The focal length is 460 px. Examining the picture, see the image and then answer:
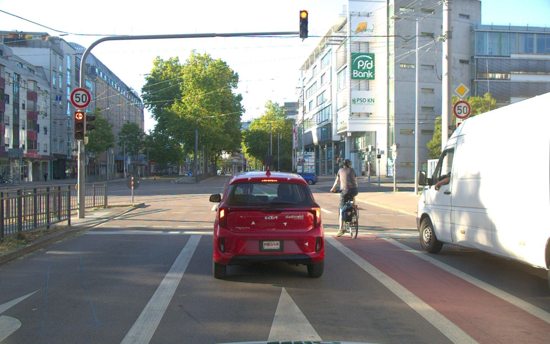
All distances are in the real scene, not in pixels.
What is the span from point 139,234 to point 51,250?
8.22 feet

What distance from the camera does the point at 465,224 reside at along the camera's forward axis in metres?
7.76

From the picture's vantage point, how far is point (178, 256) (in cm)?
819

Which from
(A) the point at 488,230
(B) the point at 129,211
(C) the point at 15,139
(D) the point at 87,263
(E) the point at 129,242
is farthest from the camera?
(C) the point at 15,139

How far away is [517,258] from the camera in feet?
21.0

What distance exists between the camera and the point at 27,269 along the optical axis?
7024mm

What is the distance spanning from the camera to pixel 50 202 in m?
10.7

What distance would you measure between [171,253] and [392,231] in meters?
6.43

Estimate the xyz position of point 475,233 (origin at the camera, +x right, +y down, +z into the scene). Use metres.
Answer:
(3.15, 0.99, 7.45)

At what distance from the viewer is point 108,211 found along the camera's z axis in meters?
16.3

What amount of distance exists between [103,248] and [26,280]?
8.64 feet

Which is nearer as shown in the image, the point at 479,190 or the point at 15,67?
the point at 479,190

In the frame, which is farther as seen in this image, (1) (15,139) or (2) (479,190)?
(1) (15,139)

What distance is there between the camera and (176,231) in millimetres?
11359

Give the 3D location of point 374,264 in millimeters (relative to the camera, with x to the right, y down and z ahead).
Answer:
(1592, 1514, 7721)

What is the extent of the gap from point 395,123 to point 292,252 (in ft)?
196

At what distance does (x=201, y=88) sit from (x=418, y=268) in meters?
59.1

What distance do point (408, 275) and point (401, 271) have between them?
27 centimetres

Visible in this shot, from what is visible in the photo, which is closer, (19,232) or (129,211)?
(19,232)

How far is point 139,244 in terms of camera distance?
31.0ft

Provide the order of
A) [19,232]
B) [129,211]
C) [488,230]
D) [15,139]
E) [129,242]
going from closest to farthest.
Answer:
1. [488,230]
2. [129,242]
3. [19,232]
4. [129,211]
5. [15,139]

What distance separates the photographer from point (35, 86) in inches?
2722

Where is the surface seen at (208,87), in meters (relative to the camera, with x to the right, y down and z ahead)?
(-10.08, -11.00, 65.68)
